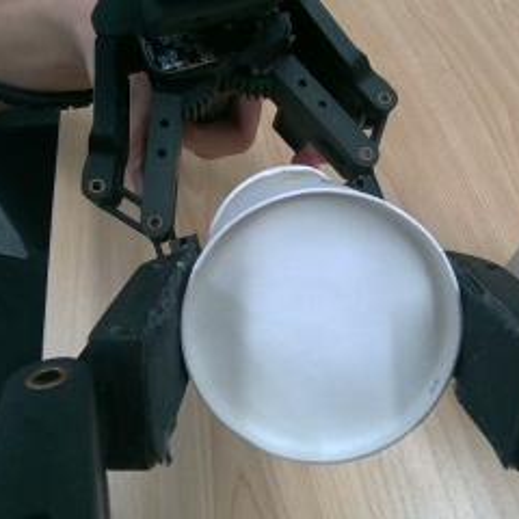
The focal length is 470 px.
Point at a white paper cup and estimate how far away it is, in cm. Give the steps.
Location: (323, 318)
Edges: (190, 277), (451, 371)
Apparent span = √((451 - 190)² + (371 - 277)²) = 277 px
Actual span ≈ 5.2 cm
Distance = focal length · actual span / apparent span = 470 · 5.2 / 277 = 8.8 cm
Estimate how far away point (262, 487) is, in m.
0.221
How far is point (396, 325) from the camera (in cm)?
8.9
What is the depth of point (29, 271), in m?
0.356
